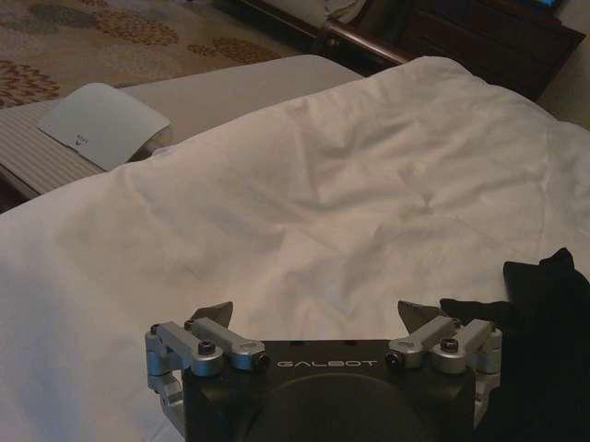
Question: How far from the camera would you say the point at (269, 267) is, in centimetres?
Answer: 34.9

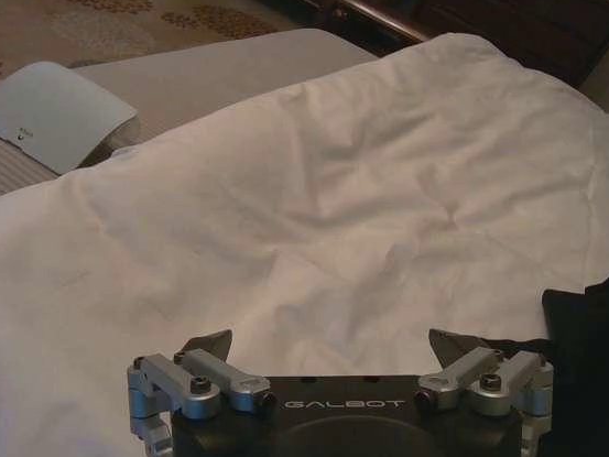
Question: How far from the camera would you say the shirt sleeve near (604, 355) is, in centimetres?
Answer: 36.1

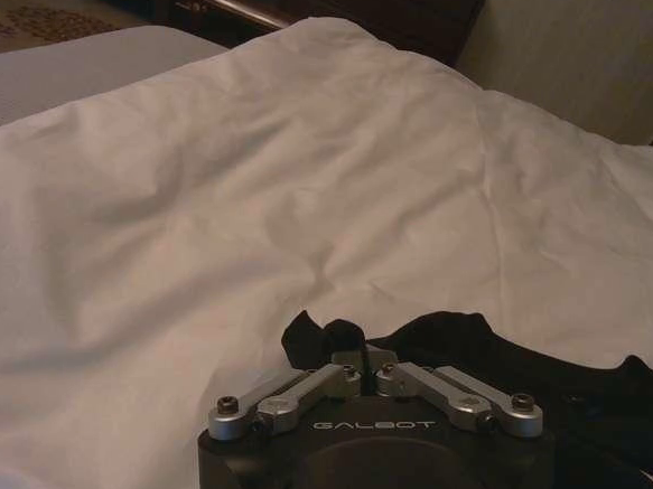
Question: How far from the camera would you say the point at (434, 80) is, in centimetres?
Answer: 107.1

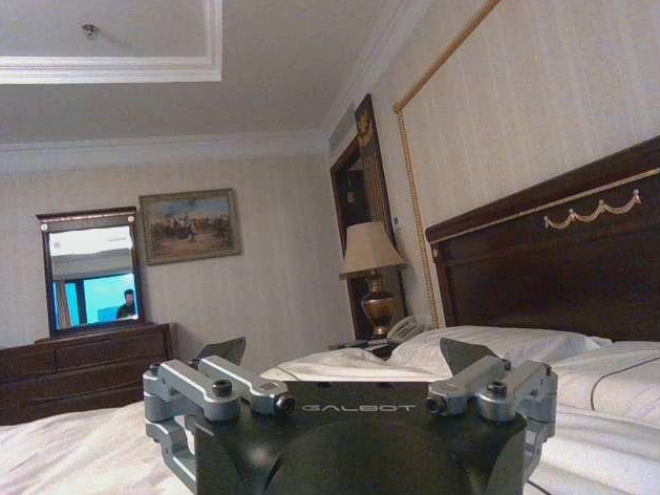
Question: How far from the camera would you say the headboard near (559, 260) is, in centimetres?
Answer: 140.8

